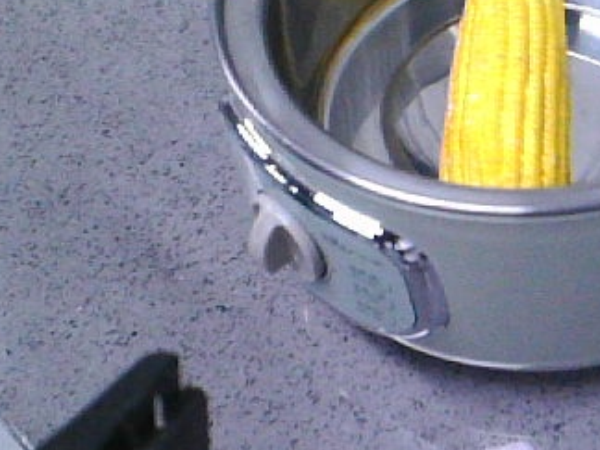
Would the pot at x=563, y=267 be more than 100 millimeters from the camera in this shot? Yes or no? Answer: yes
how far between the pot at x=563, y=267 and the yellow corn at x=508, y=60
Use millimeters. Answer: 103
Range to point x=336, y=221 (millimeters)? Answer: 306
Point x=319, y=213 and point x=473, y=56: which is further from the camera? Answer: point x=473, y=56
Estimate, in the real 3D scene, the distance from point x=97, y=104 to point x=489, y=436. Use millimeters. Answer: 287
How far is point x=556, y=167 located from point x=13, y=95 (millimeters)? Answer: 337
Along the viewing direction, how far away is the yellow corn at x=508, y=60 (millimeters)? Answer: 353
